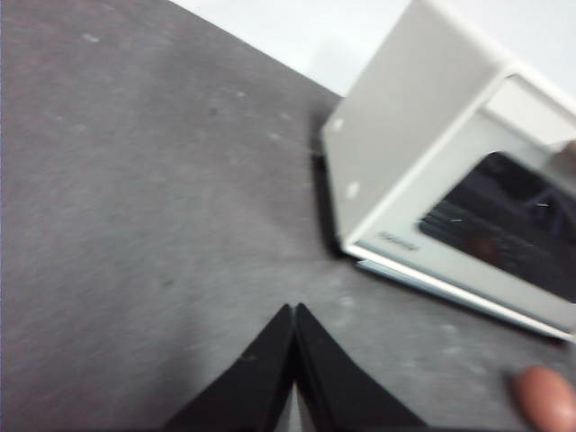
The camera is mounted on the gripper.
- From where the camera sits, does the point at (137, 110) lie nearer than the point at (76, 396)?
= Nope
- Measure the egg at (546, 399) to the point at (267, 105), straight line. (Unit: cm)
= 44
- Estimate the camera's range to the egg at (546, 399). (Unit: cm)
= 35
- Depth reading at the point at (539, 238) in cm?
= 35
